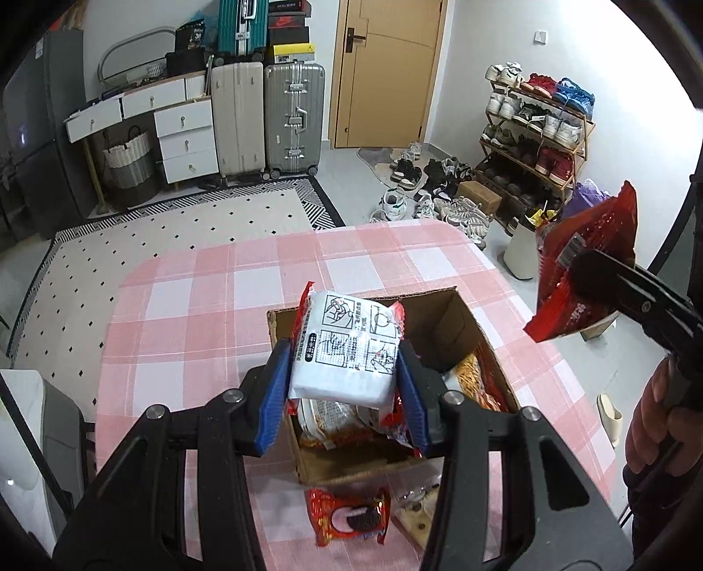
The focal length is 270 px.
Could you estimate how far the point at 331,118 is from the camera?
2.384 m

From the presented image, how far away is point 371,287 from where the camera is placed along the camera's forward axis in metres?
0.439

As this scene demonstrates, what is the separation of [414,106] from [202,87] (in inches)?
91.03

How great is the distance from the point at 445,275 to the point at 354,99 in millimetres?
2567

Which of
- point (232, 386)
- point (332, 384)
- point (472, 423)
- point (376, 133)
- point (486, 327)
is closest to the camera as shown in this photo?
point (472, 423)

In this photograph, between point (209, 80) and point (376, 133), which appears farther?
point (376, 133)

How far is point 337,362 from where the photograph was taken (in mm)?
105

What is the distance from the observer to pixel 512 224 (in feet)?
5.288

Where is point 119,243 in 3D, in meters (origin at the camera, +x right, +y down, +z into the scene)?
(-1.354, -0.206, 1.221)

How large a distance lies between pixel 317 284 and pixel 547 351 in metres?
0.435

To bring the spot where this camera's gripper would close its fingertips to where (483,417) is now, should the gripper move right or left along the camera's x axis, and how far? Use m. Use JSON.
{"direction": "right", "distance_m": 0.042}

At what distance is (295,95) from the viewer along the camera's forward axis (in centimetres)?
148.0

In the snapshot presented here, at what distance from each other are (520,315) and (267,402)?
0.481m

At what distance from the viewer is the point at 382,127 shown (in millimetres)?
2637

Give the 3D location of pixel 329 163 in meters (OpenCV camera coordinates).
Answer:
(-0.119, -0.993, 2.221)

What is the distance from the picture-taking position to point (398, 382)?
0.103m

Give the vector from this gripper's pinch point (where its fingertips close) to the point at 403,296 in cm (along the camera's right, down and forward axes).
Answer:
(6.6, -1.4, 15.9)

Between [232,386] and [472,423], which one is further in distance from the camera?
[232,386]

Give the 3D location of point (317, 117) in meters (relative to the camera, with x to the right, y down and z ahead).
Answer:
(-0.181, -1.118, 1.661)

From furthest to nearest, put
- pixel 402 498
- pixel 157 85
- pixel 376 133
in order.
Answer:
pixel 376 133 > pixel 157 85 > pixel 402 498

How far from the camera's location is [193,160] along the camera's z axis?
1.525 metres

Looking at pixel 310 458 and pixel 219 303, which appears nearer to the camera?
pixel 310 458

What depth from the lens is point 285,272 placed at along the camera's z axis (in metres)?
0.451

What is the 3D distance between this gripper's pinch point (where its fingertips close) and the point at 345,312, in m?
0.024

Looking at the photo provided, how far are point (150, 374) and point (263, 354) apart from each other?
16.9 cm

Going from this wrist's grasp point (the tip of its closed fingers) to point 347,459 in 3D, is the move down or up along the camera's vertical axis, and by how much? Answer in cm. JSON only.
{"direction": "down", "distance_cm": 16.2}

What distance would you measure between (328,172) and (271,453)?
209.5 centimetres
